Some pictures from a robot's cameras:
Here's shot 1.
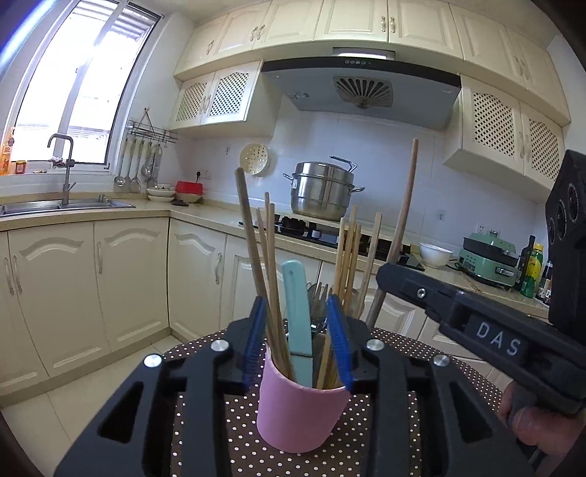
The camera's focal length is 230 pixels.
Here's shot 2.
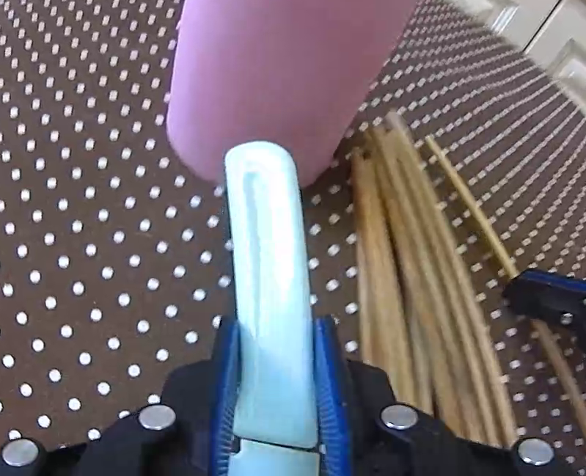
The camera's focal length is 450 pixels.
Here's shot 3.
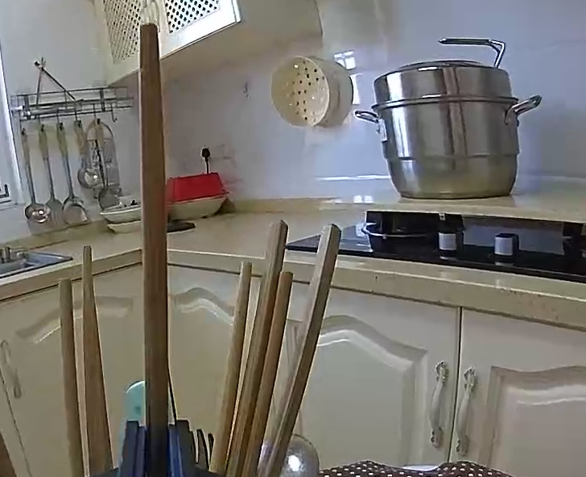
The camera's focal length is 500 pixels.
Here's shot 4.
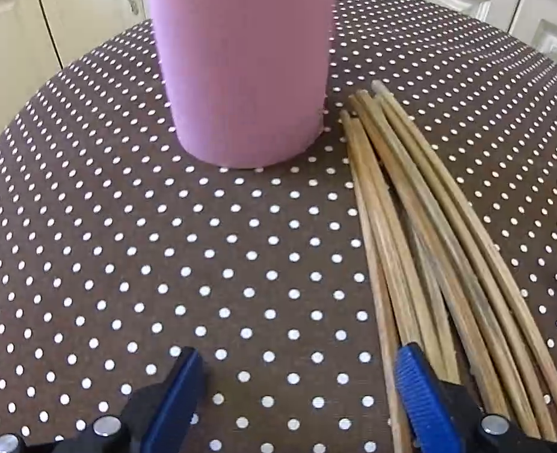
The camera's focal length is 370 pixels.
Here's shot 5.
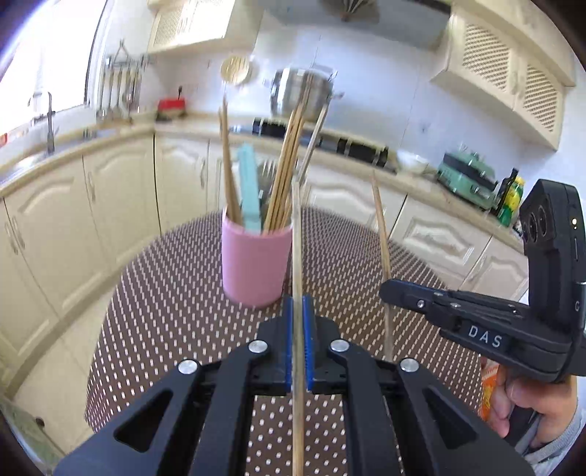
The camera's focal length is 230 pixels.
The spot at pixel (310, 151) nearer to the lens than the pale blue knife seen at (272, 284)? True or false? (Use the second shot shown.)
false
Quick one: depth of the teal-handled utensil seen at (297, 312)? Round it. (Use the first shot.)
roughly 8 inches
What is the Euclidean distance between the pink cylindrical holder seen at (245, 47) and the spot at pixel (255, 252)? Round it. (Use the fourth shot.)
roughly 3 inches
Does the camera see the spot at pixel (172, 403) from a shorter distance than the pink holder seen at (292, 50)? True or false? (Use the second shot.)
true
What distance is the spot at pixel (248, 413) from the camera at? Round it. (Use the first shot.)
roughly 8 inches
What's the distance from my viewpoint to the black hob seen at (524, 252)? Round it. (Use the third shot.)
roughly 29 inches
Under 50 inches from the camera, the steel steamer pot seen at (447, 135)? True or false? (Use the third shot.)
true
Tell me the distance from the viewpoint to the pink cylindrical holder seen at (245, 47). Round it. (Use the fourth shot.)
roughly 5 inches
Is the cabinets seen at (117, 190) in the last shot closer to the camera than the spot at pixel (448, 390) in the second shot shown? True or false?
false
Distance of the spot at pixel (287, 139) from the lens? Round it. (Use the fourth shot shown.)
roughly 7 inches
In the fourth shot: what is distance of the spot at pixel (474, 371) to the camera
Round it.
roughly 4 inches
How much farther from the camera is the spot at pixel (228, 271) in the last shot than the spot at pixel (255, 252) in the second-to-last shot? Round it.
4 inches
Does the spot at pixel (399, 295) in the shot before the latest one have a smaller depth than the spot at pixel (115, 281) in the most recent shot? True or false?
true
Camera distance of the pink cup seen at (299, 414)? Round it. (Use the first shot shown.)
roughly 5 inches
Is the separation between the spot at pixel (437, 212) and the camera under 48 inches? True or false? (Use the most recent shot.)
true
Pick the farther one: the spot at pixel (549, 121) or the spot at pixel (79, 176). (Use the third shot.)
the spot at pixel (79, 176)
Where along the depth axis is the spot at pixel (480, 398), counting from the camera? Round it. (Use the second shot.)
roughly 6 inches
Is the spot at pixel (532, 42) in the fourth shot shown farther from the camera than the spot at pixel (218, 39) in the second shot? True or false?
true
